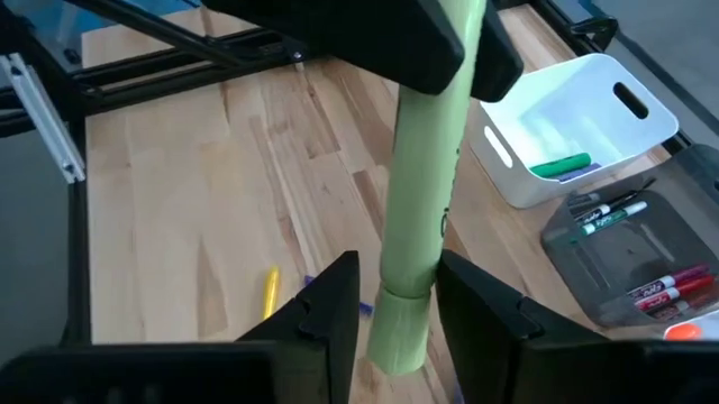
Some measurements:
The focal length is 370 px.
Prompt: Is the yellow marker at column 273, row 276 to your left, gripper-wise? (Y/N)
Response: Y

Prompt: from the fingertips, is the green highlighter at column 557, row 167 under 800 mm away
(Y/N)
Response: Y

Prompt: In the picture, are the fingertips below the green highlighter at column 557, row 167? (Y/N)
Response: Y.

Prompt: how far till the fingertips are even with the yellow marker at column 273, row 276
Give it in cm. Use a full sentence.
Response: Ignoring sideways offset, the yellow marker at column 273, row 276 is ahead of the fingertips along the tool axis by 24.5 cm.

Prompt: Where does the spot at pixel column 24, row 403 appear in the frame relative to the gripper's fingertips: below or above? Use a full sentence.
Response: The spot at pixel column 24, row 403 appears below the gripper's fingertips in the frame.

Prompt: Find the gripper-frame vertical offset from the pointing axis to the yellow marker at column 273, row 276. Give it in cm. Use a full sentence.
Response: The gripper's vertical error to the yellow marker at column 273, row 276, expressed in its own frame, is 15.9 cm down.

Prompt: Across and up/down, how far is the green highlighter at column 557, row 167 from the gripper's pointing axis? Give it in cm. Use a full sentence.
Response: In the gripper's own frame, pointing the fingers straight at the green highlighter at column 557, row 167 calls for a shift of 22.4 cm right and 6.2 cm down.

